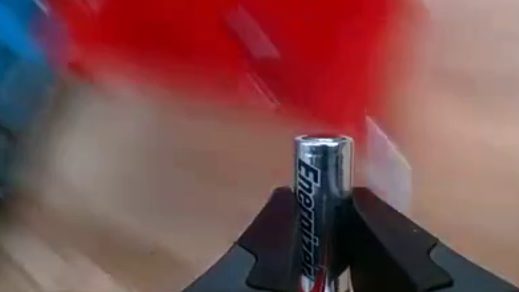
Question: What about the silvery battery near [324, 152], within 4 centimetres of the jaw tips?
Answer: Yes

